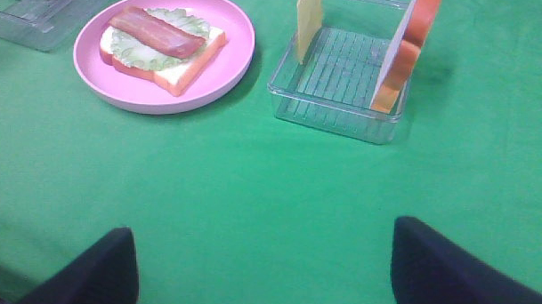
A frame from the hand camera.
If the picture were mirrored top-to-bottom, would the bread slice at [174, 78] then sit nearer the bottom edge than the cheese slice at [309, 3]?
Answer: No
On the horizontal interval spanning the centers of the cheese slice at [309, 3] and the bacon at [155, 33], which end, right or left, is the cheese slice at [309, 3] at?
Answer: Right
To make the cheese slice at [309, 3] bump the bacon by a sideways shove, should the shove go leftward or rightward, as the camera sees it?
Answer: Leftward
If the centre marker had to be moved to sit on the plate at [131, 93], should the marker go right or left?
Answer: Left
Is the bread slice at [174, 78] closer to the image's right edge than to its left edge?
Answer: No
